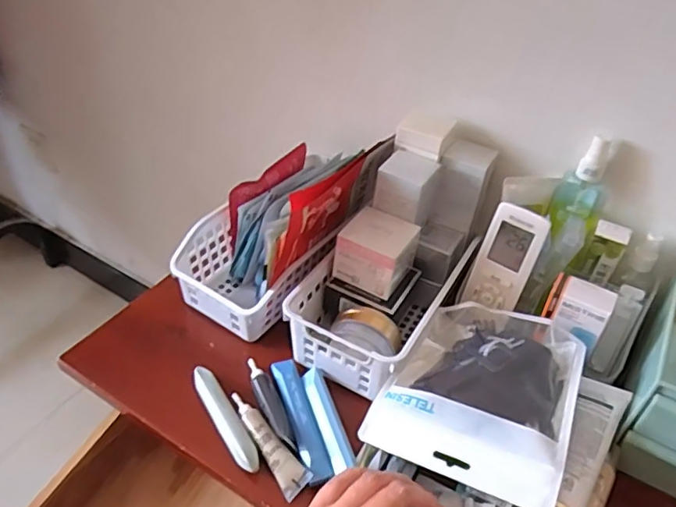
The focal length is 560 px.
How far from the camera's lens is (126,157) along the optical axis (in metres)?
1.176

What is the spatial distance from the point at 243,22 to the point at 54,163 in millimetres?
477

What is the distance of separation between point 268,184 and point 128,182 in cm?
70.0

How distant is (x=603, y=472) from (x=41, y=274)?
4.049 ft

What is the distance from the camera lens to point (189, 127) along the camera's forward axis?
1.193 meters

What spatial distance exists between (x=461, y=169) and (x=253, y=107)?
0.768 metres

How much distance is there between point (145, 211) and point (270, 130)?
0.332m

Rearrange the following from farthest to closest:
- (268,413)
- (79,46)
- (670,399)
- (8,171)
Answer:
(8,171) > (79,46) > (268,413) > (670,399)

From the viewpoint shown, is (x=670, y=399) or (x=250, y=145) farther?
(x=250, y=145)

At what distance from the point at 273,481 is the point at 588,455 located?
0.255 meters

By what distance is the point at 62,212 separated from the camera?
1239 mm

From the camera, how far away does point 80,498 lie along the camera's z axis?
0.580m

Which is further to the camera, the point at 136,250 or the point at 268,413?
the point at 136,250

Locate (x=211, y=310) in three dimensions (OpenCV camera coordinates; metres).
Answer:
(-0.132, 0.060, 0.579)

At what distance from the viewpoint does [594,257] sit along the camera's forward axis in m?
0.546

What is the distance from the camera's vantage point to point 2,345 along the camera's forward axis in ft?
4.184

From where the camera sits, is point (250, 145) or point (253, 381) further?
point (250, 145)

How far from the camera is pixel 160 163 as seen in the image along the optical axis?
1.204 meters

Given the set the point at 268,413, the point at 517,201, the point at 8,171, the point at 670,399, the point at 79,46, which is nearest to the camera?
the point at 670,399

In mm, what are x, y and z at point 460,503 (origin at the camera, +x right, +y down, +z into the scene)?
(98, 201, 449)

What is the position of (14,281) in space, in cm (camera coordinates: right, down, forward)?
(-72.3, 6.4, 124.6)

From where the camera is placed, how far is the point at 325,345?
0.524 meters

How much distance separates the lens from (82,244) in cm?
125.1
